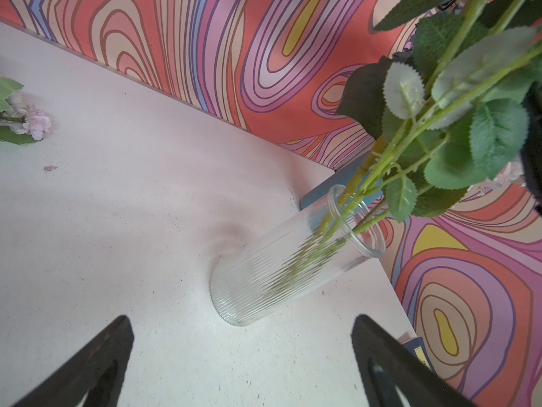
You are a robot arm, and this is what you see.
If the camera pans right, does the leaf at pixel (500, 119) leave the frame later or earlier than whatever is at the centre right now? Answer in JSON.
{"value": "later"}
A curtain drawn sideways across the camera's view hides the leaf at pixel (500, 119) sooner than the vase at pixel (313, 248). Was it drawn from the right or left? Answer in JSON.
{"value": "right"}
